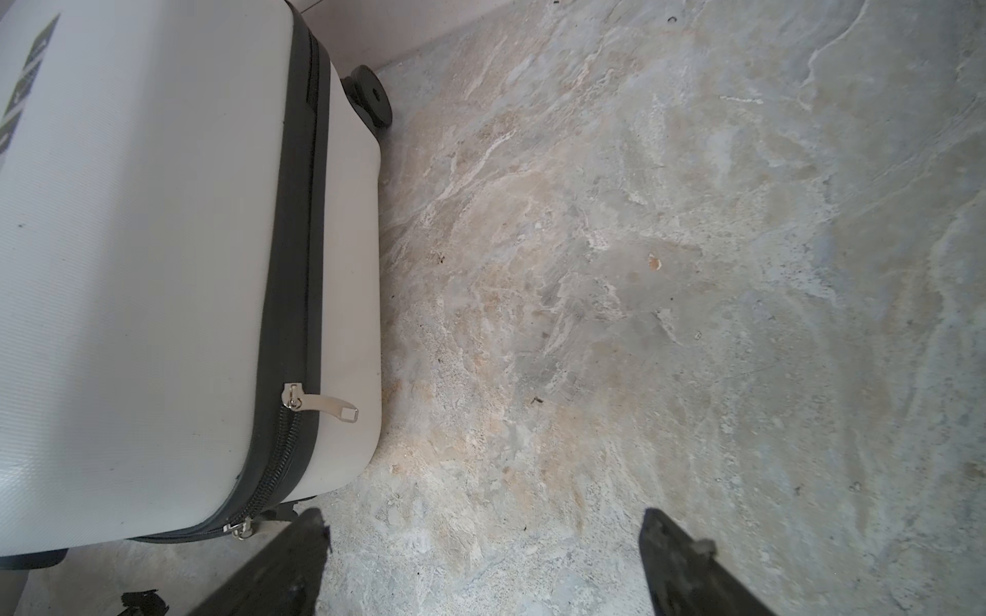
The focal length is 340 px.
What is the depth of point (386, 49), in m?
0.46
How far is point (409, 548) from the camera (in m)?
0.26
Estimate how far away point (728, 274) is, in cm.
21.7
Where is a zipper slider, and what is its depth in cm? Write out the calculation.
Location: (296, 401)
Endpoints: (282, 393), (358, 410)
Size in the image = √((358 − 282)² + (410 − 393)²) = 78 px
Physical size ≈ 4.5 cm
Distance from the camera = focal length × physical size ÷ size in the image = 340 × 4.5 ÷ 78 = 19.6 cm
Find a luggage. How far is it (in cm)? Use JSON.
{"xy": [190, 150], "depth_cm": 17.5}
